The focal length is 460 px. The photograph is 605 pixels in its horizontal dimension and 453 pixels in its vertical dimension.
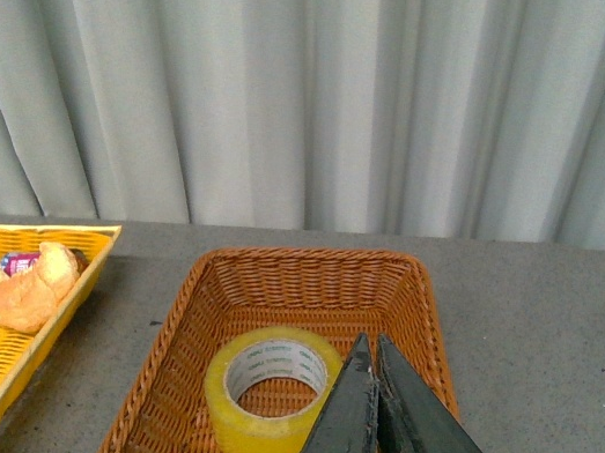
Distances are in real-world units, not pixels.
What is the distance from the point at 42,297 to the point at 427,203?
19.14 inches

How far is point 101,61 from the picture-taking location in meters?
0.558

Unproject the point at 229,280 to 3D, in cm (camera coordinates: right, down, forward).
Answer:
(-7.9, 5.9, 50.5)

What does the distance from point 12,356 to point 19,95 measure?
32.7 cm

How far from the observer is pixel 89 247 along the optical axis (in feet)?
1.820

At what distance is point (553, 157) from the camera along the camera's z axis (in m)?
0.579

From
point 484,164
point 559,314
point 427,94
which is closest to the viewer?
point 559,314

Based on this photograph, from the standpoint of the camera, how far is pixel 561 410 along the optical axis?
0.392 metres

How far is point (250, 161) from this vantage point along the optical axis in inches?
24.56

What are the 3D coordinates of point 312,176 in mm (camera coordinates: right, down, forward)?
(15, -71, 660)

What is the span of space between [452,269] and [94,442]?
43.8 centimetres

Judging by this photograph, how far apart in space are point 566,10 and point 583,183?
24.1 cm

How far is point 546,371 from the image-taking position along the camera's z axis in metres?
0.432

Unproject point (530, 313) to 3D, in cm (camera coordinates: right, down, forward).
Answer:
(25.8, 9.9, 50.7)

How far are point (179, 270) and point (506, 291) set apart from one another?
0.405 m

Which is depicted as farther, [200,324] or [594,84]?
[594,84]

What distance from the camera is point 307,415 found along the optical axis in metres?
0.325

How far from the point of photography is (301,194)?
66.5 centimetres

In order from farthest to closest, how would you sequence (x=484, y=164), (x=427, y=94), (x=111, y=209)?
1. (x=111, y=209)
2. (x=484, y=164)
3. (x=427, y=94)

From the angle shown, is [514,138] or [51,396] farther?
[514,138]

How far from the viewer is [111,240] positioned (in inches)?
21.29

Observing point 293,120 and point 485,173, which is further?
point 485,173

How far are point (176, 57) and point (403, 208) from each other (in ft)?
1.221
